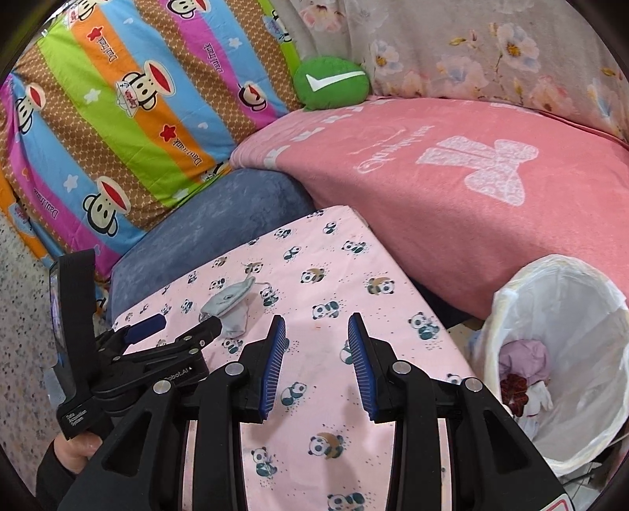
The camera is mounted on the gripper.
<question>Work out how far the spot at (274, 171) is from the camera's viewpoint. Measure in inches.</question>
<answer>Maybe 28.5 in.</answer>
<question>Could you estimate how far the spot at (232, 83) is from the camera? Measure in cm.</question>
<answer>Somewhere near 73.1 cm.</answer>
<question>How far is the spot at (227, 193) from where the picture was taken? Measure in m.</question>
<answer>Close to 0.763 m.</answer>
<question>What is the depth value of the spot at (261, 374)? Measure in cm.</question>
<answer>8.1 cm, roughly.</answer>
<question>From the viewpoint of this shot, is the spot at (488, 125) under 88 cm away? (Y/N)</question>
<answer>Y.</answer>
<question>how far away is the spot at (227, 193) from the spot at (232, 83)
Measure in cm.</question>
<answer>Looks like 48.2 cm.</answer>
